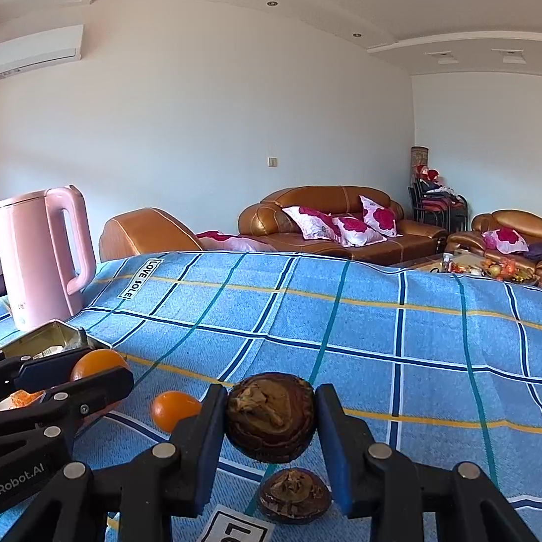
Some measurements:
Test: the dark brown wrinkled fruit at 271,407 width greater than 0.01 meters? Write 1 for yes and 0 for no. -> 1
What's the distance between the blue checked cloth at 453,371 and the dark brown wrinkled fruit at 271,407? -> ~0.235 meters.
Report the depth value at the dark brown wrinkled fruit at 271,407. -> ~0.105 meters.
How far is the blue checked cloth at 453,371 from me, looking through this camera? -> ~0.255 meters.
